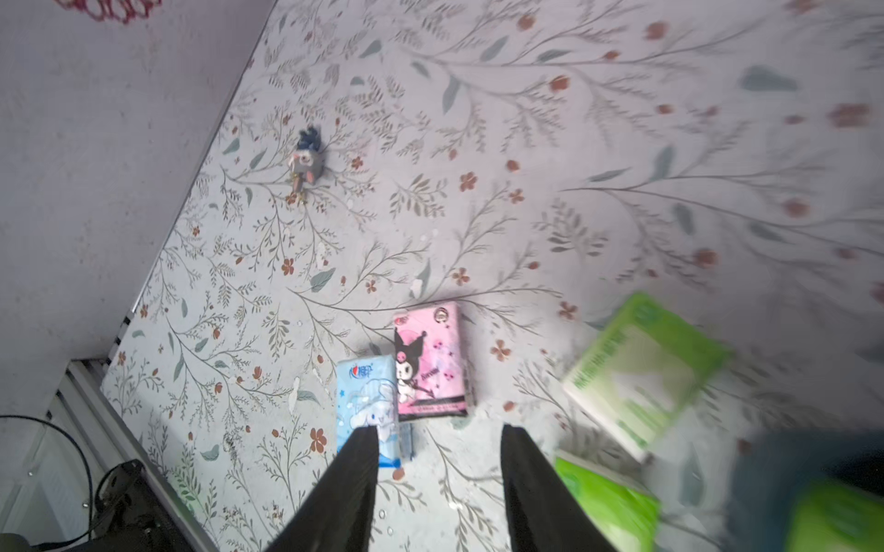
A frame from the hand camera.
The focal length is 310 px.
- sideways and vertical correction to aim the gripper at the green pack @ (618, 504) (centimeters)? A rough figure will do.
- right by 9 centimetres; down by 9 centimetres
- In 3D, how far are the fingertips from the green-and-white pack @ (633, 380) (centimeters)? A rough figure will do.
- 13 centimetres
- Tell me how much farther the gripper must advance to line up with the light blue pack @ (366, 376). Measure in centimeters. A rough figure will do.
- 12 centimetres
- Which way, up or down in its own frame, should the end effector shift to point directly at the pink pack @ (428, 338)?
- down
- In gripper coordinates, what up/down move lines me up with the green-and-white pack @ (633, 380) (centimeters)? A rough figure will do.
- down by 4 centimetres
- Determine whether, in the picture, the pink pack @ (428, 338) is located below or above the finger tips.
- above
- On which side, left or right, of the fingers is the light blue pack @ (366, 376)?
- left
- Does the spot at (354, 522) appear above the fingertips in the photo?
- no
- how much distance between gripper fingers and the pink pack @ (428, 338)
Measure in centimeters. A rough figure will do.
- 13 centimetres
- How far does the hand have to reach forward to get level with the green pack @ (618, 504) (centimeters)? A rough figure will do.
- 3 centimetres
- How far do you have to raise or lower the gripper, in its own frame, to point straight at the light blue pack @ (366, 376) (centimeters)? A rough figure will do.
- down by 9 centimetres
